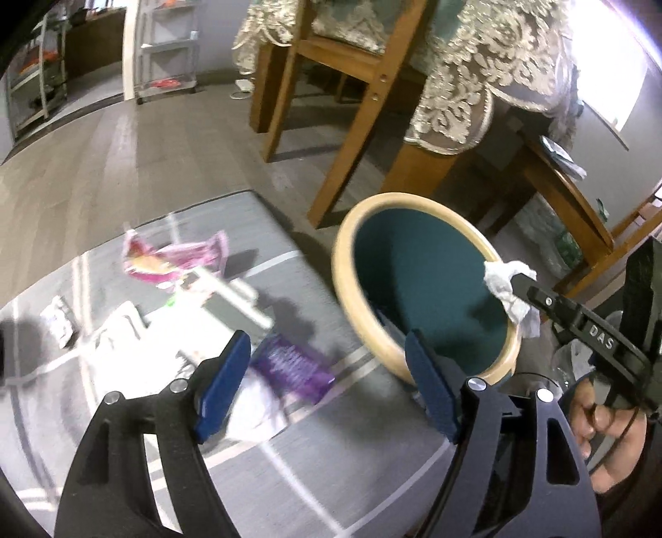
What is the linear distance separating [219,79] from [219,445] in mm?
1674

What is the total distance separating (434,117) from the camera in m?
0.31

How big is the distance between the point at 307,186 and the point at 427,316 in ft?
1.60

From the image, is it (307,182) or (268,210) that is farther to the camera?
(307,182)

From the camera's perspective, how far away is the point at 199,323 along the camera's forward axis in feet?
0.49

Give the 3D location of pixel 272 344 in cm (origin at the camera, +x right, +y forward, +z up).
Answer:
(-4.0, 17.2, -5.2)

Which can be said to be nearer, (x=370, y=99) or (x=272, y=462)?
(x=272, y=462)

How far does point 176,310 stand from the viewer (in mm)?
149

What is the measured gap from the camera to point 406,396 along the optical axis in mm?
202

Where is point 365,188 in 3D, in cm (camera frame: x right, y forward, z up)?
(12.1, 78.5, 26.5)

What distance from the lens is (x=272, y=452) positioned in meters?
0.15

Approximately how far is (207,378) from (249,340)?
0.03 metres

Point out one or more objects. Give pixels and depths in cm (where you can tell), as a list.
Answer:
- pink wrapper (173, 260): 19.4 cm
- grey mat (289, 447): 15.8 cm
- round bin (347, 289): 21.3 cm
- lace cloth (476, 74)
- purple packet (289, 364): 16.9 cm

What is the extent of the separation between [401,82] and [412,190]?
200mm

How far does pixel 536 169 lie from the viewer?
425 millimetres

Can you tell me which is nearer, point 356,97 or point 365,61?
point 365,61

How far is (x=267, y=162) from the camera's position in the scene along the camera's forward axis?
73.1 centimetres

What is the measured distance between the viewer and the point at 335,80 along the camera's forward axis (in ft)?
4.28
